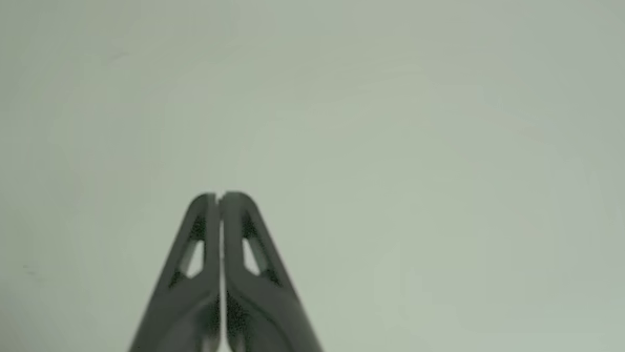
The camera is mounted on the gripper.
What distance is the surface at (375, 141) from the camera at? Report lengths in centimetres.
around 72.4 cm
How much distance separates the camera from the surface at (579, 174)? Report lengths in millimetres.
around 797 mm
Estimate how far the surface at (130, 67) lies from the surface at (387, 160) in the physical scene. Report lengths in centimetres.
around 36.9 cm
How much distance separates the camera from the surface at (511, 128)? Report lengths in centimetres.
around 74.4 cm
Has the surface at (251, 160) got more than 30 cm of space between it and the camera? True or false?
true
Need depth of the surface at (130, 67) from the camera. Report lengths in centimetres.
around 61.7 cm
